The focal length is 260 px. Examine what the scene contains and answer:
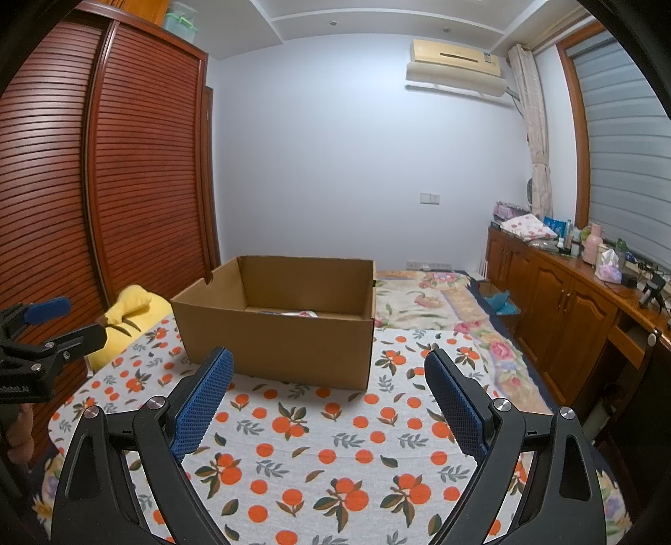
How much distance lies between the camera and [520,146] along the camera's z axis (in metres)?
1.603

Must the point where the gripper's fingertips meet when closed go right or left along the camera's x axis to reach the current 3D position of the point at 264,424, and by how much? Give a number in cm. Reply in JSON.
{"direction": "left", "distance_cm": 8.1}

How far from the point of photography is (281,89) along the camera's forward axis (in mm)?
1773

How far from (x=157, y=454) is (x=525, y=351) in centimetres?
189.9

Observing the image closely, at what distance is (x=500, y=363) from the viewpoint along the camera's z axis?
708 millimetres

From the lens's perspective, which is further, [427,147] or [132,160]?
[427,147]

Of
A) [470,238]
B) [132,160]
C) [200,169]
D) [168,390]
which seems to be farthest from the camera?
[470,238]

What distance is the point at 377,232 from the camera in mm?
2129

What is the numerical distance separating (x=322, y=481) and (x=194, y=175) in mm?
1383

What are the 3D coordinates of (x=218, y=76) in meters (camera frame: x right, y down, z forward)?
(-1.052, -1.925, 1.758)

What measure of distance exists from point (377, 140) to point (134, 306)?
6.458 feet

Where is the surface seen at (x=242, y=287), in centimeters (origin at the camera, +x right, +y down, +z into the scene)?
(-19.4, 2.3, 56.4)

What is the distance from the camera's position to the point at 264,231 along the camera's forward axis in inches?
89.23

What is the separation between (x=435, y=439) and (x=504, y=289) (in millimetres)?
1894

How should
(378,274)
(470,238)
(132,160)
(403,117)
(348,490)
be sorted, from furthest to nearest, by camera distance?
(470,238) > (403,117) > (378,274) > (132,160) > (348,490)

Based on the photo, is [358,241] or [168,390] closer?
[168,390]

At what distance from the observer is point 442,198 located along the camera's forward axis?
1932mm

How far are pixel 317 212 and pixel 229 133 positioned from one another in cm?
112.3

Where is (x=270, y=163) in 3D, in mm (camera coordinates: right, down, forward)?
(-494, -979, 2030)

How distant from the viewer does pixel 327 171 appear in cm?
200.0

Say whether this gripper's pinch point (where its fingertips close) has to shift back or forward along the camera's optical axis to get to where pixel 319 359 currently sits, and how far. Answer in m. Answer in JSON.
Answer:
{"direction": "forward", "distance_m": 0.198}

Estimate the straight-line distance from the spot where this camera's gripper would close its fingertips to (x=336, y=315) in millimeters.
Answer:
418

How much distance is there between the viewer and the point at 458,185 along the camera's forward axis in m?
1.868

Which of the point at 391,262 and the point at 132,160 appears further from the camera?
the point at 391,262

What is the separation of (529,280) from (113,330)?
2.062 meters

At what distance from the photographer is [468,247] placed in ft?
6.694

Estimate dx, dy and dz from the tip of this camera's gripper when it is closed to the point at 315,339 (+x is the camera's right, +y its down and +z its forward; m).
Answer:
(-0.017, 0.040, 0.185)
